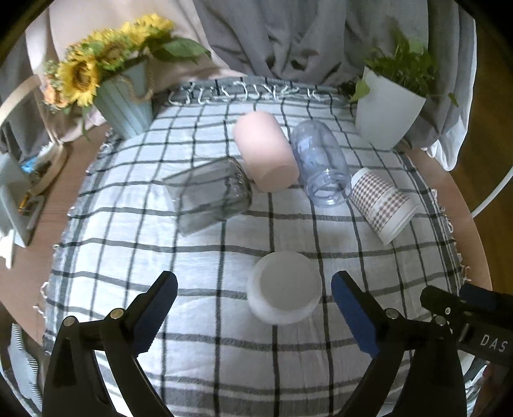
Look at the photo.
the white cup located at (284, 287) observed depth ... 14.3 cm.
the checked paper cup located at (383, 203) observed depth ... 19.8 cm.
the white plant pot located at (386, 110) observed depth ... 26.2 cm.
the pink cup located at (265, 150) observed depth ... 23.1 cm.
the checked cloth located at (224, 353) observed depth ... 16.4 cm.
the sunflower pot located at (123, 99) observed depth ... 26.3 cm.
